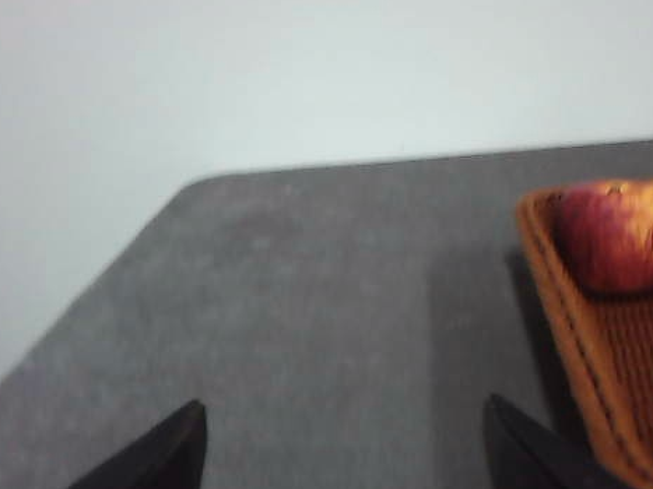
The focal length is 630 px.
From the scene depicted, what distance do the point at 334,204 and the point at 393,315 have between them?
232 millimetres

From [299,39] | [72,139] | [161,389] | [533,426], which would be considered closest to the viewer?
[533,426]

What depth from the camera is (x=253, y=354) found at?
1.349 ft

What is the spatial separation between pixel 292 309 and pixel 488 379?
0.156m

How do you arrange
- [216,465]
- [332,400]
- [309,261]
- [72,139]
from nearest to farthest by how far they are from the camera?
[216,465] → [332,400] → [309,261] → [72,139]

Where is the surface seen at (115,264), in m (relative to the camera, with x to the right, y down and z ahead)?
(-0.187, 0.018, 0.572)

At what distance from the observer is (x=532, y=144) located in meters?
0.726

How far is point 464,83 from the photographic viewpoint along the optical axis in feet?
2.304

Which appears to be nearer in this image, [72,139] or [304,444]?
[304,444]

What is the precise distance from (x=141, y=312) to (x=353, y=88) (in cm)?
36.4

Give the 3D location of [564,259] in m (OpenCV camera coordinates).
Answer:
(0.152, 0.009, 0.402)

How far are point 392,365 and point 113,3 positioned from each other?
0.528 m

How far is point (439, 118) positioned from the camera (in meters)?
0.720

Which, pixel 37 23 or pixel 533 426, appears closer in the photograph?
pixel 533 426

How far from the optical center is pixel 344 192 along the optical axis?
676 mm

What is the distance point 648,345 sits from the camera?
34.8 centimetres

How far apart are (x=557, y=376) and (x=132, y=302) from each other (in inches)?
12.56

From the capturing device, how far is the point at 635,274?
1.215 feet

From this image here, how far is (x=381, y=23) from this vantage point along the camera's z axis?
2.241ft

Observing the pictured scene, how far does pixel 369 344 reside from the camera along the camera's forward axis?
0.405 meters

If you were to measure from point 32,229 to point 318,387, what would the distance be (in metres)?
0.579

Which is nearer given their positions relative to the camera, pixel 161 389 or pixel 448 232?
pixel 161 389

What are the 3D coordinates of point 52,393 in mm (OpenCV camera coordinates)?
(-170, 93, 400)
